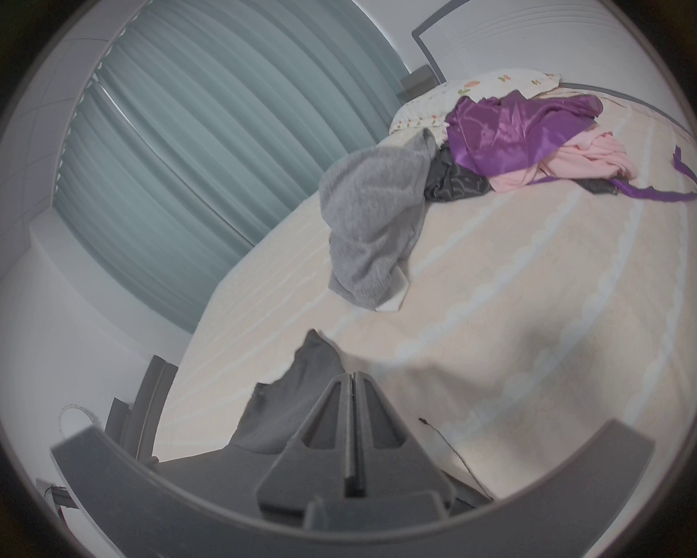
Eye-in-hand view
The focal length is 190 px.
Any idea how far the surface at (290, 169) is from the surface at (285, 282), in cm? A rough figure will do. 103
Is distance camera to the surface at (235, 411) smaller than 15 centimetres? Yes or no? no
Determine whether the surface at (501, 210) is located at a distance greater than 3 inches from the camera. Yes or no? yes
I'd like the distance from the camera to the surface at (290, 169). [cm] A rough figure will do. 110
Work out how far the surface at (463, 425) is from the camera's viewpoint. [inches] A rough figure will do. 4
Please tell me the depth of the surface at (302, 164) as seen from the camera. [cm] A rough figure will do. 109
